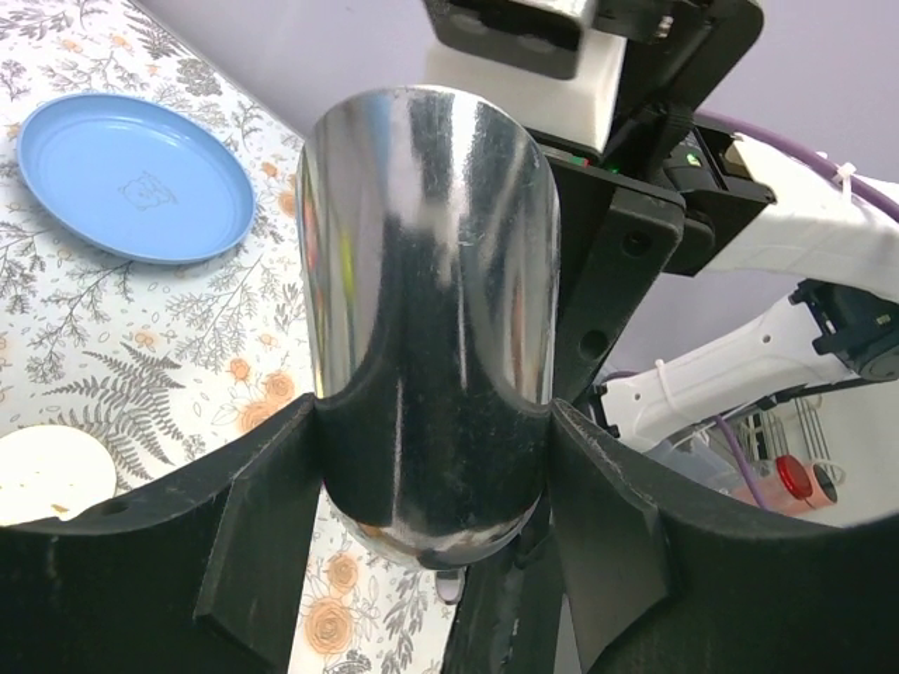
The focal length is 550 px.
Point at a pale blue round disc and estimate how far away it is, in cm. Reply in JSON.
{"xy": [122, 169], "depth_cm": 51.9}
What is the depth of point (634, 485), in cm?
8.7
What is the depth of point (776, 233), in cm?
28.4
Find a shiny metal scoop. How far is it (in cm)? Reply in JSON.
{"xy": [429, 202], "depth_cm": 10.7}
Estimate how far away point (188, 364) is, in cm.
46.7
